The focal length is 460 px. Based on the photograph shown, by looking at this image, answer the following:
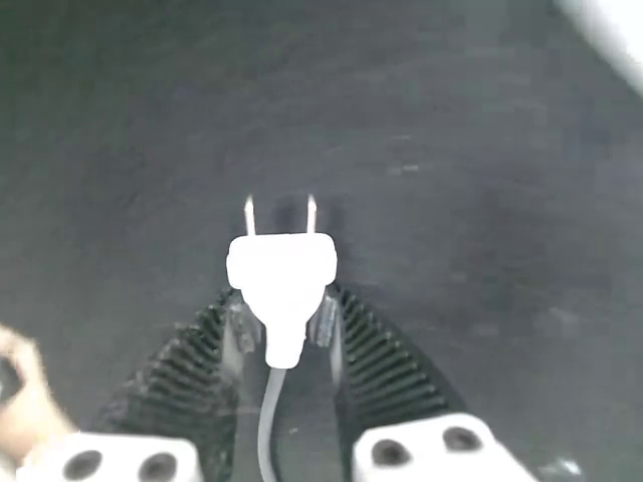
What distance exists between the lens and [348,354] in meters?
0.098

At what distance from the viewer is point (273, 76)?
10.2 cm

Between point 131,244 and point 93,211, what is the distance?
0.040ft

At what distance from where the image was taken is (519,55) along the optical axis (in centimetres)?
10.1

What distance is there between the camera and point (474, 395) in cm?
14.7

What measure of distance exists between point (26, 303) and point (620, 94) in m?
0.160

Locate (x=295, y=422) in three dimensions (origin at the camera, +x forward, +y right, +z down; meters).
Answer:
(0.149, -0.006, 0.061)

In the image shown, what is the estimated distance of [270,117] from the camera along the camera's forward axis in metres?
0.106

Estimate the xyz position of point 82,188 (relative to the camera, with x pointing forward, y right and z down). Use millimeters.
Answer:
(112, -57, -11)

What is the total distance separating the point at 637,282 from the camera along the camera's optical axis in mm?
130

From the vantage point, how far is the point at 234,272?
0.113 meters

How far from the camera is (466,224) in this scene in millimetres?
119

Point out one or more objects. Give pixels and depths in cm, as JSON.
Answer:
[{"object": "white two-prong plug", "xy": [281, 273], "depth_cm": 11.3}]

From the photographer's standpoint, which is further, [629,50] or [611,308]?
[611,308]

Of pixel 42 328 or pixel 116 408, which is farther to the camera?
pixel 42 328

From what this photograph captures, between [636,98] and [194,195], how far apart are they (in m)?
0.108

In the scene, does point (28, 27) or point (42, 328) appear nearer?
point (28, 27)

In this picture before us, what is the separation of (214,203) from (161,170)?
0.049 feet
